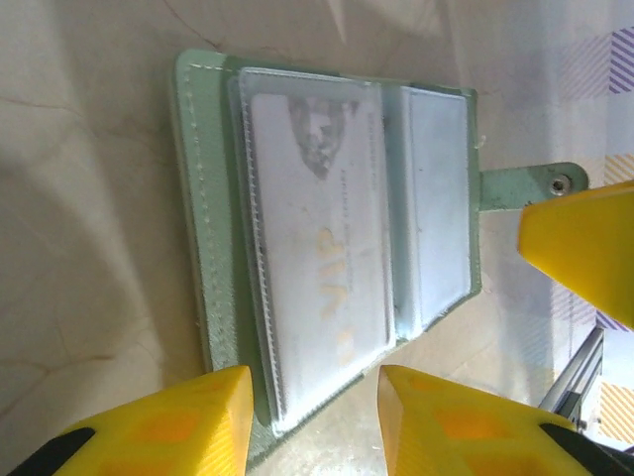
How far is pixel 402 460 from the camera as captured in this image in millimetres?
71

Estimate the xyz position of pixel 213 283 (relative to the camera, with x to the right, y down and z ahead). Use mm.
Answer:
(-24, 11, 94)

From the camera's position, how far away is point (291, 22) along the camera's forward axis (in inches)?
4.43

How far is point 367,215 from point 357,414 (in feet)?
0.25

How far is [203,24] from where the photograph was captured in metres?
0.09

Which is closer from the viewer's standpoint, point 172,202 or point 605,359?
point 172,202

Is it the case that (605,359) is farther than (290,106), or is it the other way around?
(605,359)

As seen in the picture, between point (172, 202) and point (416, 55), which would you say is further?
point (416, 55)

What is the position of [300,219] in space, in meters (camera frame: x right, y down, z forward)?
(-0.003, -0.005, 0.105)

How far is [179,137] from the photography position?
0.09 meters

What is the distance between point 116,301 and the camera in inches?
3.23

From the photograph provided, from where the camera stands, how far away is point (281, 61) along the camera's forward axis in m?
0.11

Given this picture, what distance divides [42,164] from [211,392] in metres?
0.05

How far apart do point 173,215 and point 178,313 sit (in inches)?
0.92

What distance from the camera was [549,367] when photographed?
363 mm

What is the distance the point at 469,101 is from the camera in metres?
0.18

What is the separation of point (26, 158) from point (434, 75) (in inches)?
6.32
